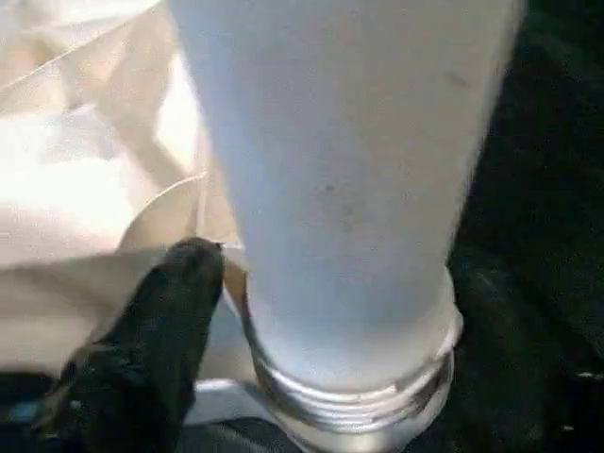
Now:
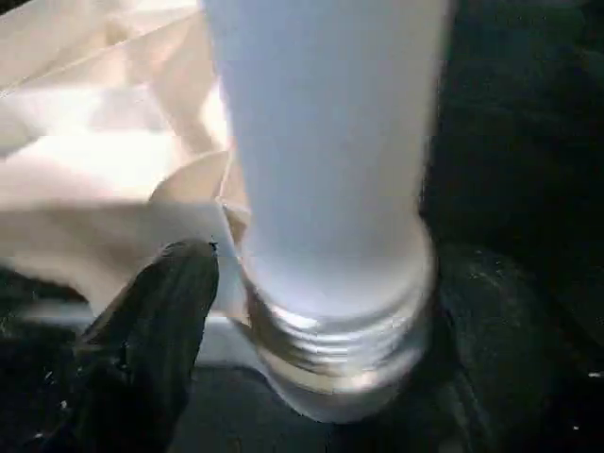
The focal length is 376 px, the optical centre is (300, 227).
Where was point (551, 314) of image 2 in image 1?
on the gripper
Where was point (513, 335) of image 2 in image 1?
on the gripper
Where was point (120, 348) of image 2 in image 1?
on the gripper
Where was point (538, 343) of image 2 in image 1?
on the gripper
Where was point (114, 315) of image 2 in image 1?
on the gripper
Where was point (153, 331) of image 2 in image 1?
on the gripper
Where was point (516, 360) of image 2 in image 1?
on the gripper
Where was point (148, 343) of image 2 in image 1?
on the gripper
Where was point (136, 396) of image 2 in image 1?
on the gripper
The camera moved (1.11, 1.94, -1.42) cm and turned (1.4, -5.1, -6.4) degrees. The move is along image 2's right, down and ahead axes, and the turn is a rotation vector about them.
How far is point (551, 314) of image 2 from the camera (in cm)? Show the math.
Match in image 1: it moves with the camera, so can't triangulate
Depth by eye ≈ 6.6 cm
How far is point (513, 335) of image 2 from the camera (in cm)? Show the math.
Match in image 1: it moves with the camera, so can't triangulate
Depth by eye ≈ 6.9 cm
